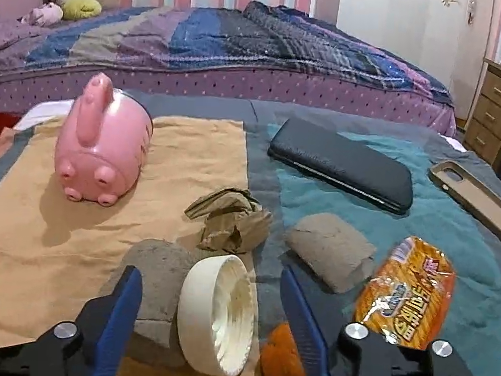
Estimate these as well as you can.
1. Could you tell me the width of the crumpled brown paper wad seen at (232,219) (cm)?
It's about 4.6 centimeters across.
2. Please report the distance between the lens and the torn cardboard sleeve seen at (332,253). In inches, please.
Close to 7.2 inches.
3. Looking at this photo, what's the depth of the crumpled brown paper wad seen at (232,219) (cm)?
Around 19.7 centimeters.
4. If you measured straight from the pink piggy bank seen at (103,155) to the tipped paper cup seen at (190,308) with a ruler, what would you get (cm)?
Just about 13.0 centimeters.
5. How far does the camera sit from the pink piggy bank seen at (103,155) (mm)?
That's 205 millimeters.
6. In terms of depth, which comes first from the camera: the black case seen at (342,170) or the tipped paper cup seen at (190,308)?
The tipped paper cup.
